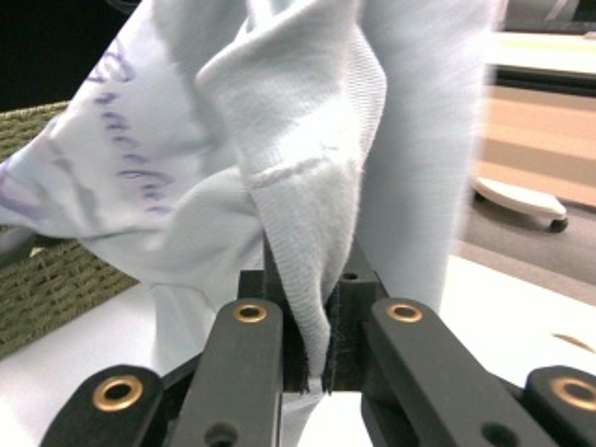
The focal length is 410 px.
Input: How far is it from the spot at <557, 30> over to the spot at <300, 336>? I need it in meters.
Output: 1.466 m
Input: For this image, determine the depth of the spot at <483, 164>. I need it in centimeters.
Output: 131.6 cm
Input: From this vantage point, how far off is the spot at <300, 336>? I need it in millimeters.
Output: 83 mm
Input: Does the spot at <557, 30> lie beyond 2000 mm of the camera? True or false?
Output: False
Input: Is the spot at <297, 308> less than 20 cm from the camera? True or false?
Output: True
